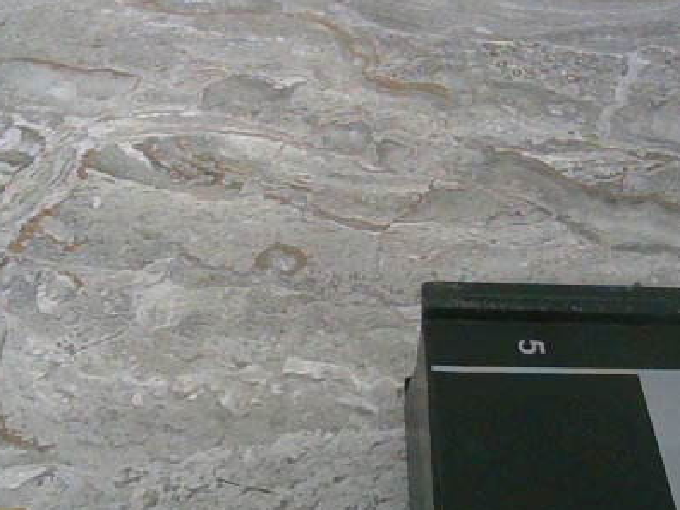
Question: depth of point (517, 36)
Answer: 0.270 meters

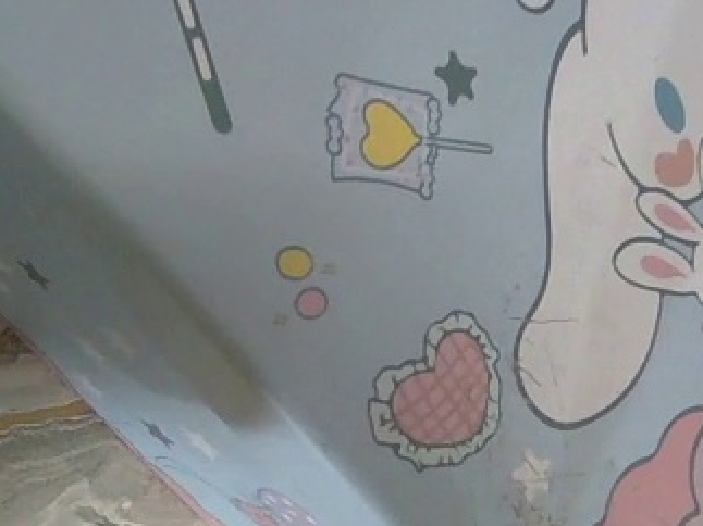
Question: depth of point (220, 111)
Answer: 0.079 meters

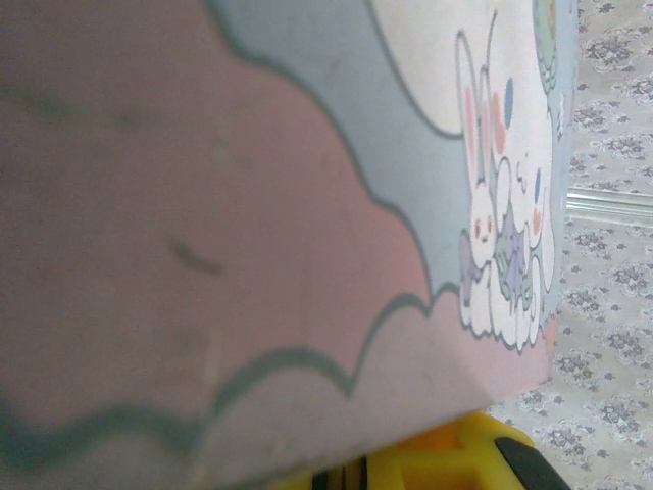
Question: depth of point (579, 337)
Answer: 0.663 meters

